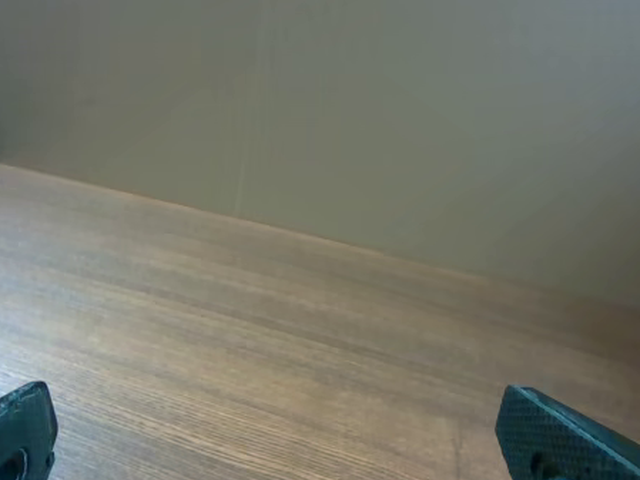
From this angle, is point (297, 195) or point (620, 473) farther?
point (297, 195)

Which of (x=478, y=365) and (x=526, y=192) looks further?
(x=526, y=192)

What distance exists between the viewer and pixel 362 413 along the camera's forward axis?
1.162 ft

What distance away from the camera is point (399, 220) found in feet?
1.991

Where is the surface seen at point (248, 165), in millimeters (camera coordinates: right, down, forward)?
(-97, -99, 616)

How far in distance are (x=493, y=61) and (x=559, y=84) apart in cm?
7.3

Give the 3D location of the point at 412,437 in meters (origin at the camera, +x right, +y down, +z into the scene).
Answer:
(0.067, 0.144, 0.341)

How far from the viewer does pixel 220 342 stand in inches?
15.78

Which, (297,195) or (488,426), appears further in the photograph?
(297,195)

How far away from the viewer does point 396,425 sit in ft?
1.149

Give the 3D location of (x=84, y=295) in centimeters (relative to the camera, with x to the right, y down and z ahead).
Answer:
(-22.5, 5.3, 42.6)

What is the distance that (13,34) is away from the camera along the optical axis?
601 millimetres

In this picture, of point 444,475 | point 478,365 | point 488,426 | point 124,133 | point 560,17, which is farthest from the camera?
point 124,133

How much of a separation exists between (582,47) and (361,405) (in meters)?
0.426

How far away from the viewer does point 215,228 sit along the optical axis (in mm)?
604

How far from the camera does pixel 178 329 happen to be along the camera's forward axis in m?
0.405

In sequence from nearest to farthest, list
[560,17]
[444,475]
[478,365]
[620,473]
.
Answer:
[620,473]
[444,475]
[478,365]
[560,17]

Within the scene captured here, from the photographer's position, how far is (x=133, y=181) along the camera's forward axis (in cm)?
65.9

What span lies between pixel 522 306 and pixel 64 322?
1.583 feet

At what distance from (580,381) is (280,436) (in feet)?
0.954

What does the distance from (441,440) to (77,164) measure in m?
0.612

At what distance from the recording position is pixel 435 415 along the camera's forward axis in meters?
0.367

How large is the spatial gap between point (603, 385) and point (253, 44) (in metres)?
0.514
